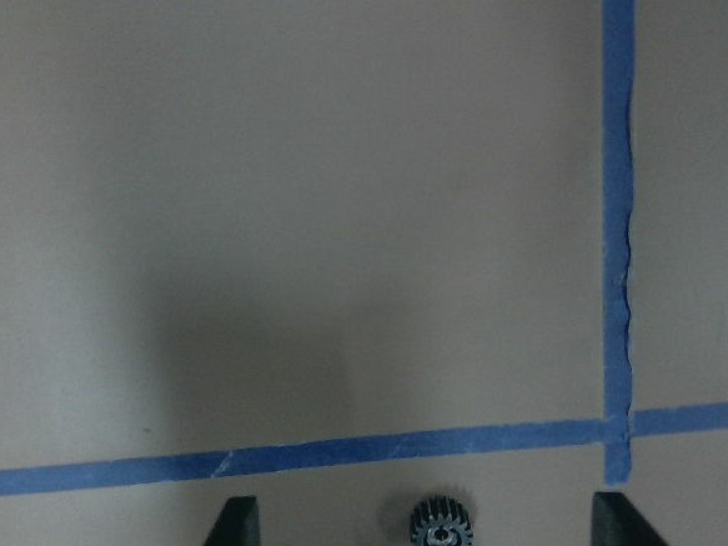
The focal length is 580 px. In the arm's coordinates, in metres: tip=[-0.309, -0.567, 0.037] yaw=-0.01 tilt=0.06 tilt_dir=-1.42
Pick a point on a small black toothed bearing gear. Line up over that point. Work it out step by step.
Small black toothed bearing gear: at (441, 534)
Spot straight below the gripper: (411, 443)
Offset right in the image ≈ 0.010 m
Offset up in the image ≈ -0.034 m
Image right, in the arm's axes = (cos(yaw), sin(yaw)) = (cos(-0.01), sin(-0.01)) = (1.000, -0.010)
Image up, in the arm's axes = (-sin(yaw), cos(yaw)) = (0.010, 1.000)
Move = offset right * image right + offset up * image up = 0.010 * (1.000, -0.010) + (-0.034) * (0.010, 1.000) = (0.010, -0.034) m
Target = tip + move = (-0.309, -0.567) + (0.010, -0.034) = (-0.299, -0.601) m
Length of the move = sqrt(0.010^2 + (-0.034)^2) = 0.035 m
Lined up already (within 0.02 m)? 0.035 >= 0.02, so no
